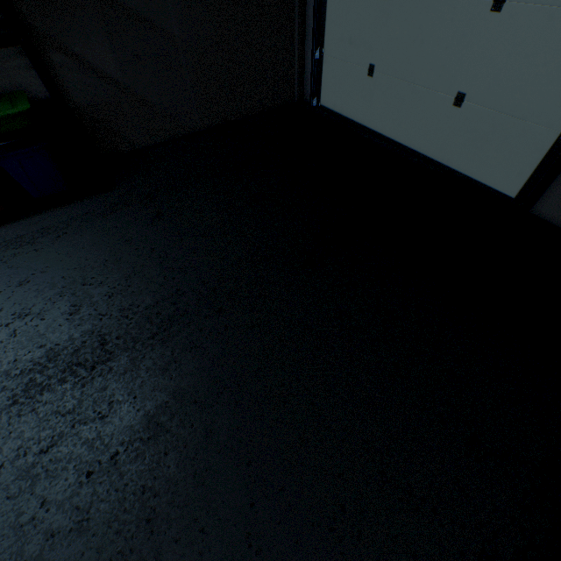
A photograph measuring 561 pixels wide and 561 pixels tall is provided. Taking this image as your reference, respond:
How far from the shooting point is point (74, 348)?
148 cm

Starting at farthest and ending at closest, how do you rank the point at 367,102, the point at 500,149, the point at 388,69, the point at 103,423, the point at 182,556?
the point at 367,102 → the point at 388,69 → the point at 500,149 → the point at 103,423 → the point at 182,556

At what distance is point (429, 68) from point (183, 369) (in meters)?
2.71

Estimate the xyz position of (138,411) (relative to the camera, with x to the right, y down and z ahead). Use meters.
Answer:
(-0.64, 0.59, 1.27)

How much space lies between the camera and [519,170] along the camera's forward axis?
1.95m

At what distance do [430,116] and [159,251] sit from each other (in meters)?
2.37

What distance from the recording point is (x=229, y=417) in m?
1.24

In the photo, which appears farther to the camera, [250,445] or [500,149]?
[500,149]

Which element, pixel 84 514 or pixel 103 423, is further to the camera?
pixel 103 423

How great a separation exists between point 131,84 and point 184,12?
2.45ft

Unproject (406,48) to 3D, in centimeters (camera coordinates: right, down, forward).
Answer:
(99, -182, 221)

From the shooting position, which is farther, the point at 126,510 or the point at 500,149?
the point at 500,149

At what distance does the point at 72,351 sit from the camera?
4.81 ft

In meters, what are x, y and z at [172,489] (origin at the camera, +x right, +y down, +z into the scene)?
(-0.42, 0.81, 1.08)

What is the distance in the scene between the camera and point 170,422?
124 cm

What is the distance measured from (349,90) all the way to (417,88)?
0.79 meters

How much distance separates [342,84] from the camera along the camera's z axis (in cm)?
288

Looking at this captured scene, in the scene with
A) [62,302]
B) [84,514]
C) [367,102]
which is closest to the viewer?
[84,514]

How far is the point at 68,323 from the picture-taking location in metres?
1.57

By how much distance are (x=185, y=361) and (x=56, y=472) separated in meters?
0.63

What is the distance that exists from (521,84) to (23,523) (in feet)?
10.9

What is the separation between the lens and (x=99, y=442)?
47.1 inches

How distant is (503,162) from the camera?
6.57ft
